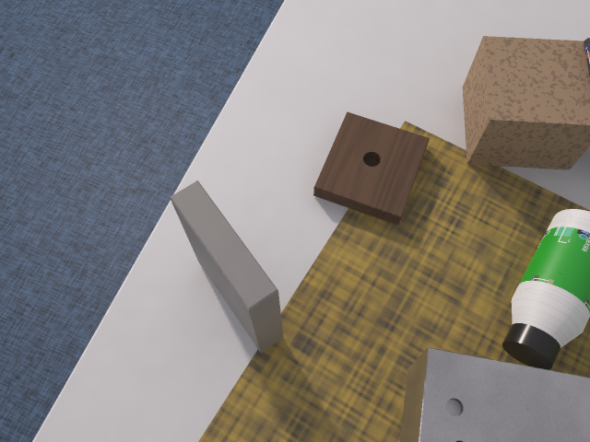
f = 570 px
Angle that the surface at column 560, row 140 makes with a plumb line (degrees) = 0
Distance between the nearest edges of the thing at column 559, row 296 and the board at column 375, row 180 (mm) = 86
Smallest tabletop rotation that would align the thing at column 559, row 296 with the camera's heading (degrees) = 34
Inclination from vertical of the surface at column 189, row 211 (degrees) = 90
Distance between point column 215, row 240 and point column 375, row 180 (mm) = 154
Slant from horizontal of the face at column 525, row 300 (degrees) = 59
